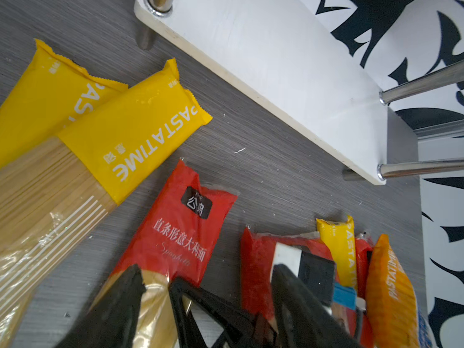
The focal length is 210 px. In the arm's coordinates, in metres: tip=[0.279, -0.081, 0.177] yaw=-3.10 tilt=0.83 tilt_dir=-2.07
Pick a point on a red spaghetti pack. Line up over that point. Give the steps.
Red spaghetti pack: at (171, 247)
Going straight down, the gripper lands at: (137, 241)
Error right in the picture ≈ 0.032 m
Error up in the picture ≈ -0.007 m
Picture right, in the arm's axes = (cos(yaw), sin(yaw)) = (cos(-3.10), sin(-3.10)) = (-0.999, -0.042)
Picture up, in the arm's axes = (-sin(yaw), cos(yaw)) = (0.042, -0.999)
Move = error right · picture right + error up · picture up = 0.032 · (-0.999, -0.042) + (-0.007) · (0.042, -0.999) = (-0.032, 0.006) m
Target = tip + move = (0.279, -0.081) + (-0.032, 0.006) = (0.247, -0.075) m
Length of the move = √((-0.032)² + 0.006²) = 0.033 m
Lined up before the move (within 0.02 m)? 0.033 ≥ 0.02, so no
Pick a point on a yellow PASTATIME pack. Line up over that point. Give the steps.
Yellow PASTATIME pack: at (123, 140)
Going straight down, the gripper lands at: (137, 241)
Error right in the picture ≈ -0.022 m
Error up in the picture ≈ 0.091 m
Picture right, in the arm's axes = (cos(yaw), sin(yaw)) = (cos(-3.10), sin(-3.10)) = (-0.999, -0.042)
Picture up, in the arm's axes = (-sin(yaw), cos(yaw)) = (0.042, -0.999)
Move = error right · picture right + error up · picture up = -0.022 · (-0.999, -0.042) + 0.091 · (0.042, -0.999) = (0.026, -0.090) m
Target = tip + move = (0.279, -0.081) + (0.026, -0.090) = (0.305, -0.171) m
Length of the move = √(0.026² + (-0.090)²) = 0.094 m
Lined up before the move (within 0.02 m)? 0.094 ≥ 0.02, so no
